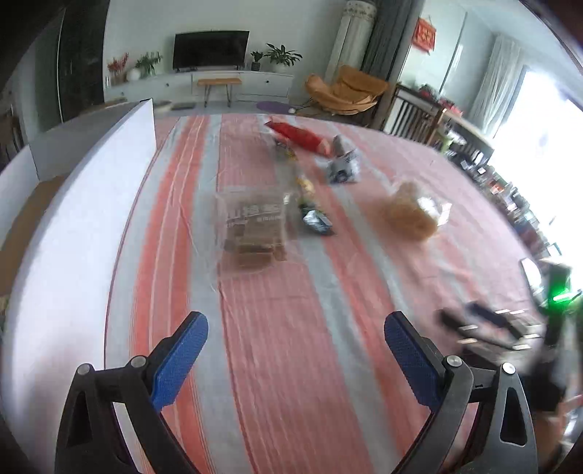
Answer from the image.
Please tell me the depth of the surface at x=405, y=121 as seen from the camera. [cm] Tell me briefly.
The depth is 181.9 cm.
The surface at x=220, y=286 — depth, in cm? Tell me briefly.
Roughly 19.9 cm from the viewpoint.
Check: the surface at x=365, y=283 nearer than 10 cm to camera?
no
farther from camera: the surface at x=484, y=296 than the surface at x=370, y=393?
yes
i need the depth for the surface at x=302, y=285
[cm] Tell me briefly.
Maybe 21.7 cm.
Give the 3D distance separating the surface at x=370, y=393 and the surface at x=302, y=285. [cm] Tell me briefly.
Looks like 12.1 cm.
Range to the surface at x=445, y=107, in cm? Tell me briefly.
Looks like 133.1 cm.
